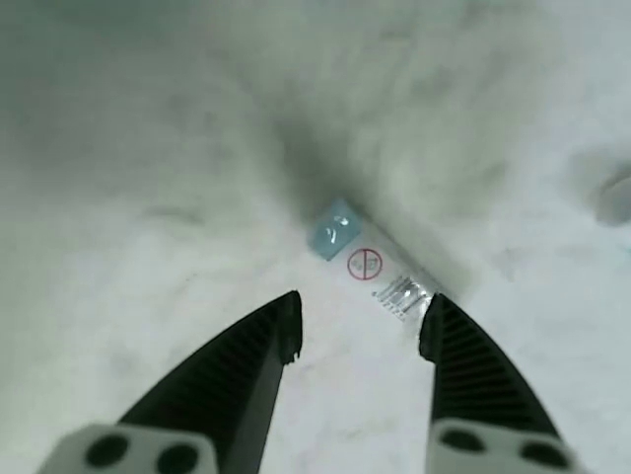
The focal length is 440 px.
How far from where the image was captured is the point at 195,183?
0.442ft

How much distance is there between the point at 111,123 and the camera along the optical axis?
12.7 centimetres

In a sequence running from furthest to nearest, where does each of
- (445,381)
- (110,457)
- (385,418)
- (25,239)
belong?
(385,418), (25,239), (445,381), (110,457)

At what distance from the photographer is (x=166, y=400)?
0.087 metres

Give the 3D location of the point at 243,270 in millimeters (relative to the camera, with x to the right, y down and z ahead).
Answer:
(-27, 11, 148)

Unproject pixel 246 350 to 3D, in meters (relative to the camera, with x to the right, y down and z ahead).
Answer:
(-0.018, 0.027, 0.106)

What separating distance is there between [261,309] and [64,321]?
0.075 metres

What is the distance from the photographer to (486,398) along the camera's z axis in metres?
0.092

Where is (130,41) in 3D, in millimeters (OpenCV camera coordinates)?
(-52, -52, 120)

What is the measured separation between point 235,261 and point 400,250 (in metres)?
0.055

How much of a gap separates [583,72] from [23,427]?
227mm

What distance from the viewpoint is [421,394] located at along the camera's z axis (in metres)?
0.177

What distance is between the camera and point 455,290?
0.524ft

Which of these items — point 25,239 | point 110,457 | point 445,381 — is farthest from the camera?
point 25,239

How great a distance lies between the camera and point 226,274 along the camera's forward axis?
0.147 m

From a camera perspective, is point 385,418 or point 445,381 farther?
point 385,418

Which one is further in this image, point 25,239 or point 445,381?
point 25,239

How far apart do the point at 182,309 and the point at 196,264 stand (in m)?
0.018

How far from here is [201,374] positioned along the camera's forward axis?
9.5 centimetres

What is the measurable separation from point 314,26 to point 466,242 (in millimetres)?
84

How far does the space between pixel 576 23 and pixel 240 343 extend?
5.16 inches

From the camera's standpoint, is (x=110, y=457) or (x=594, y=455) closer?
(x=110, y=457)

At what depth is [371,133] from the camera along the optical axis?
135 millimetres
